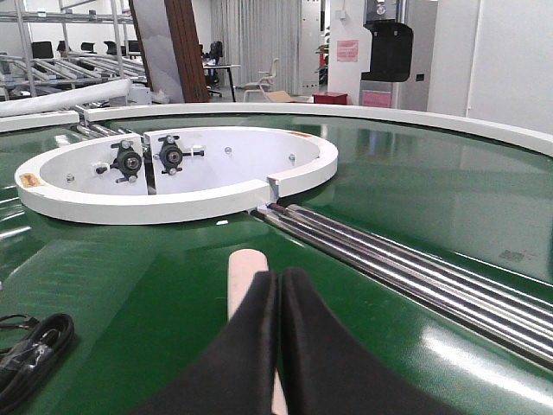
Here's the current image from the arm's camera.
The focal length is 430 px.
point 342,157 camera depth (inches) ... 40.6
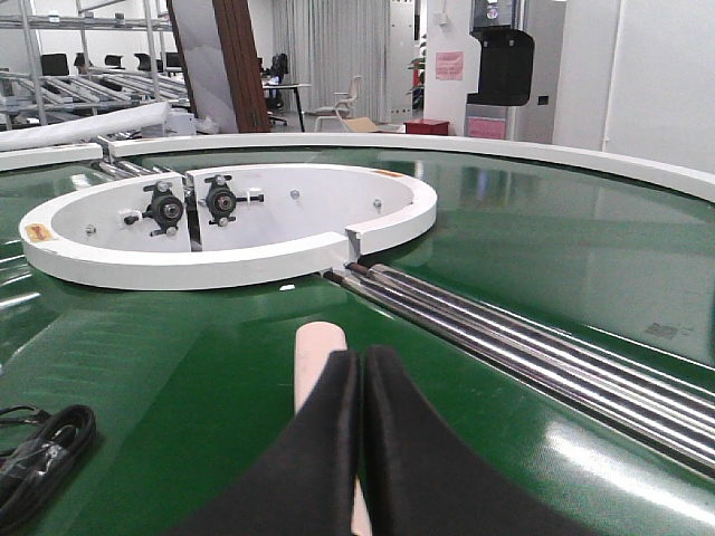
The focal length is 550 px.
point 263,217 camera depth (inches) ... 46.5
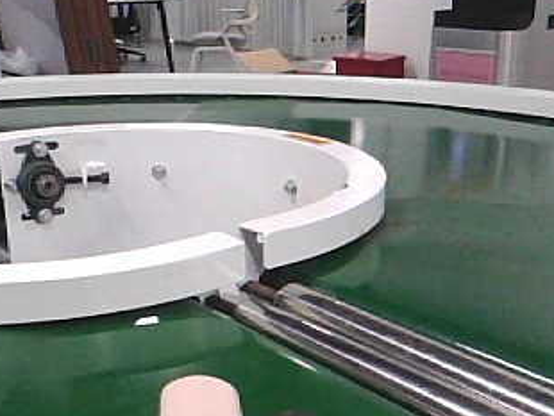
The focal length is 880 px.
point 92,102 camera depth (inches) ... 67.5
